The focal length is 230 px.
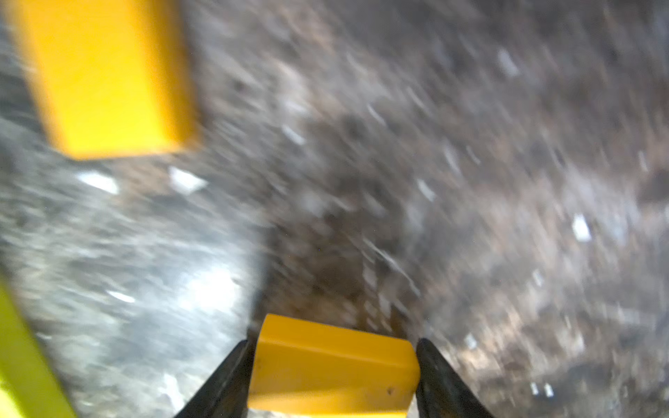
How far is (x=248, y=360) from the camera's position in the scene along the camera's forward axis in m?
0.09

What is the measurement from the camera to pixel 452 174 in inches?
3.29

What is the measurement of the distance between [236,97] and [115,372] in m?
0.11

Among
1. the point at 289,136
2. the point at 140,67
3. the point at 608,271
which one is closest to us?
the point at 140,67

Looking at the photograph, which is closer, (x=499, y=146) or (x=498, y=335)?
(x=499, y=146)

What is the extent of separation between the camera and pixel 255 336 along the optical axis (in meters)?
0.10

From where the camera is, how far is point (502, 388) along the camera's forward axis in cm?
11.2

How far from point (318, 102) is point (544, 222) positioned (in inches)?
3.75

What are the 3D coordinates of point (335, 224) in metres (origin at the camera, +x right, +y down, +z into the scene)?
(0.002, 0.004, 0.085)

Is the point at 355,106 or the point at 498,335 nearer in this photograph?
the point at 355,106

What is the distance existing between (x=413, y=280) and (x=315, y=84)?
7.6 centimetres

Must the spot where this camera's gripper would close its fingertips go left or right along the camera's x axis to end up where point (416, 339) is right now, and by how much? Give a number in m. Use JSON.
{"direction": "right", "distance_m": 0.036}

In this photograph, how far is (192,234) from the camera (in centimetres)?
8.3

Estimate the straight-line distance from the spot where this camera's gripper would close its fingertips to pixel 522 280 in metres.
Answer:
0.08

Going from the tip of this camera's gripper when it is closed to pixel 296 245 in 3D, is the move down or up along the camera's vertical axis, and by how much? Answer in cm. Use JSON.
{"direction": "up", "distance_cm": 3.9}

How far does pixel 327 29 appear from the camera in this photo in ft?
0.23

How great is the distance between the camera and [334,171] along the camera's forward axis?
81mm

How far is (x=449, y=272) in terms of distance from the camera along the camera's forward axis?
94 millimetres

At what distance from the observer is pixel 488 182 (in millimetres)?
85

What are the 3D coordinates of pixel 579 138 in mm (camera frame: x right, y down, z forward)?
(89, -24, 83)

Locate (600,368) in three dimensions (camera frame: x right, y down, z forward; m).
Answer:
(0.131, 0.070, 0.113)

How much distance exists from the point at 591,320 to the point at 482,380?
0.178 feet

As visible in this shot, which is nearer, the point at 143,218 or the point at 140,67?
the point at 140,67

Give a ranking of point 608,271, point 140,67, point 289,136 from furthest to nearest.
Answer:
point 608,271, point 289,136, point 140,67

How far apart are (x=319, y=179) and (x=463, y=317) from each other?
0.08 m

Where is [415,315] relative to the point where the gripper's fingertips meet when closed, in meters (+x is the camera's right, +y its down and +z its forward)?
(0.034, -0.010, 0.003)

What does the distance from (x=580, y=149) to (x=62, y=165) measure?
0.578ft
